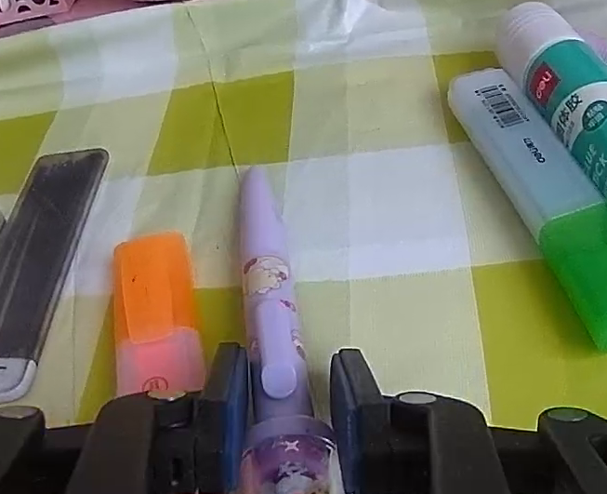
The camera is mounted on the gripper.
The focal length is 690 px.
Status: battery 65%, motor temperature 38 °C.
Q1. From where the camera stands, is the glue stick near (602, 134) or the point at (25, 477) closer?
A1. point at (25, 477)

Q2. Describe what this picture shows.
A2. Several stationery items lie on a checked tablecloth, with the black jaws of a gripper on either side of a purple pen at the bottom.

Q3. Report the depth value at the dark lead case near (36, 262). Use centimeters.
A3. 23.2

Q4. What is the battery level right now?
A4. The battery level is 65%.

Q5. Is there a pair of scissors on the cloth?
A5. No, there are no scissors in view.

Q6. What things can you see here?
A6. I can see a purple pen, an orange highlighter, a green and white highlighter, a glue stick, a dark flat case and a checked cloth.

